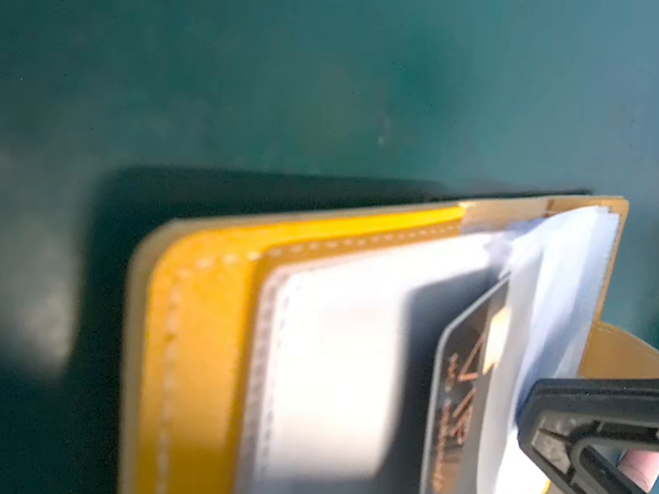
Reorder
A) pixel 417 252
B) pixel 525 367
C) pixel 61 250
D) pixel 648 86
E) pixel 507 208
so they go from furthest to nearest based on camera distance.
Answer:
pixel 648 86, pixel 525 367, pixel 507 208, pixel 417 252, pixel 61 250

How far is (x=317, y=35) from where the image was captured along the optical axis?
65 millimetres

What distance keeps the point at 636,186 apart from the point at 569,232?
80 millimetres

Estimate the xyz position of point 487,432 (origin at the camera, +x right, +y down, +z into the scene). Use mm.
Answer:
(37, 40, 119)

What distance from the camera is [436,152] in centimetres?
8.9

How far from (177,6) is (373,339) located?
50 mm

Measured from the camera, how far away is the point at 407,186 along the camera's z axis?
86mm

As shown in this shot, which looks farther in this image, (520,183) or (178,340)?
(520,183)

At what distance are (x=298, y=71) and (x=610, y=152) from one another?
129 millimetres

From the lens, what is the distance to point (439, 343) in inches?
3.53

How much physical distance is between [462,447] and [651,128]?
0.470ft

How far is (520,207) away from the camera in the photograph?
0.12 m

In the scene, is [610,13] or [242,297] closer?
[242,297]

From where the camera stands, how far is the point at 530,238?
115 millimetres

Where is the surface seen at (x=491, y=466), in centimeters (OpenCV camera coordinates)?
(4.0, 4.9, 12.5)

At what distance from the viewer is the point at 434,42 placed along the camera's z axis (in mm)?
81

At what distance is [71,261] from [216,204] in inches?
0.59

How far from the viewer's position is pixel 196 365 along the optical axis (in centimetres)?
6.2

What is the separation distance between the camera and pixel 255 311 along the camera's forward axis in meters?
0.07

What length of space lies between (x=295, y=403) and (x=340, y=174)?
0.03 meters

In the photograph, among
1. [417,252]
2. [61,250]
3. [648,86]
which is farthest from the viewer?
[648,86]

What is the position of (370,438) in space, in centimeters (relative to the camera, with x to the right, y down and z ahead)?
(0.8, 3.0, 8.9)

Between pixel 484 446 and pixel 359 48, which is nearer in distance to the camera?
pixel 359 48
